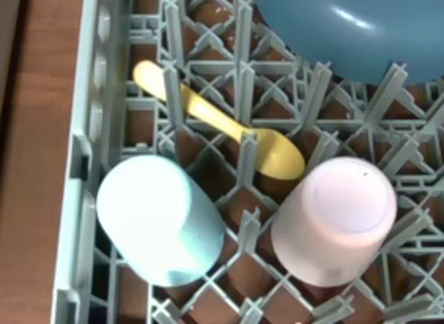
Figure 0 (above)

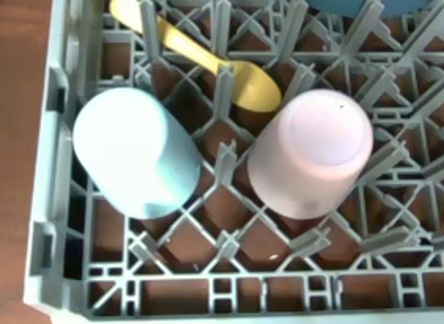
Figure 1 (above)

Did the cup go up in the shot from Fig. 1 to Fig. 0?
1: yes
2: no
2
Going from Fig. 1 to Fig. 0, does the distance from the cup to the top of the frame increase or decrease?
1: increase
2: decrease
1
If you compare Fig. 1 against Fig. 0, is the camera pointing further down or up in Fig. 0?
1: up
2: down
1
